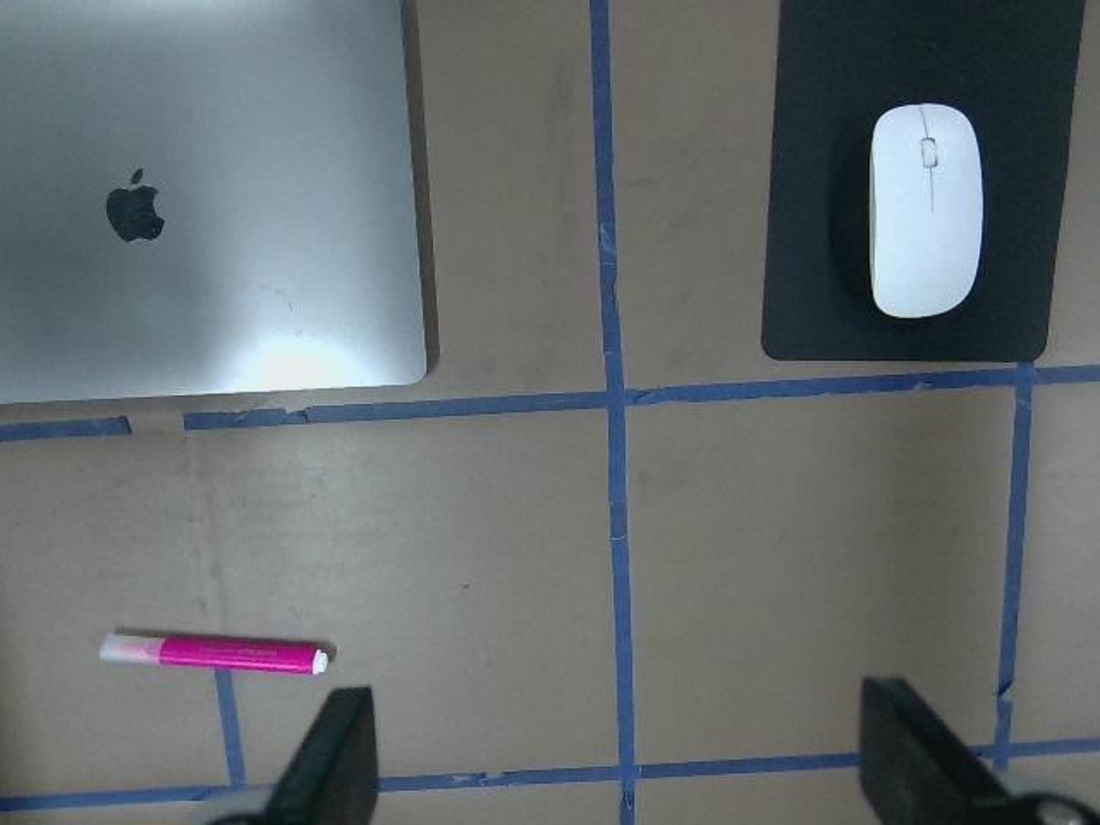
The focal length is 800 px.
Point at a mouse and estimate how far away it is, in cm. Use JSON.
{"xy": [925, 213], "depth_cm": 42.0}
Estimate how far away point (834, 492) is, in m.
0.476
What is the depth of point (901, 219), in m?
0.420
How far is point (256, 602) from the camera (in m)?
0.486
